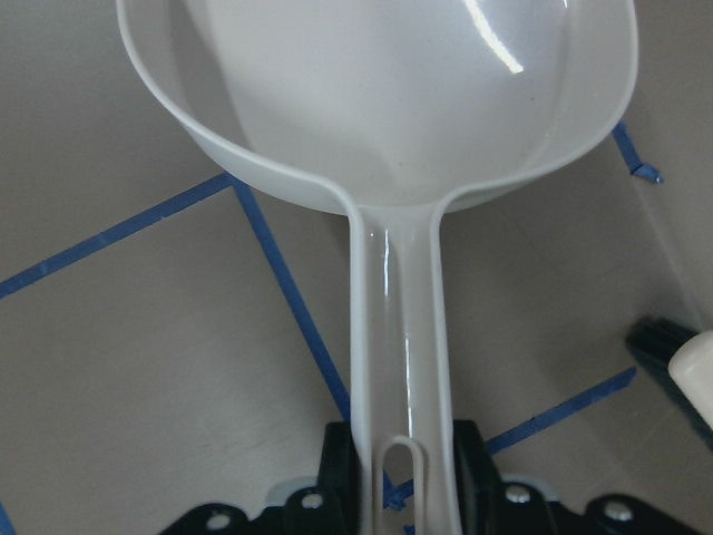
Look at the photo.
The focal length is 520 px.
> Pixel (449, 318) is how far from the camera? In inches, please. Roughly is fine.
That's 14 inches.
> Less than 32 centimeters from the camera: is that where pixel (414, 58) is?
Yes
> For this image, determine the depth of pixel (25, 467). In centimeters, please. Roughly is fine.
Somewhere near 34 centimeters.
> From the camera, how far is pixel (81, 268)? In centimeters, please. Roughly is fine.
35 centimeters.
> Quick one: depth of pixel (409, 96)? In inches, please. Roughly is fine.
10 inches.
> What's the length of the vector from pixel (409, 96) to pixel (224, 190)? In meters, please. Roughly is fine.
I'd say 0.16 meters.
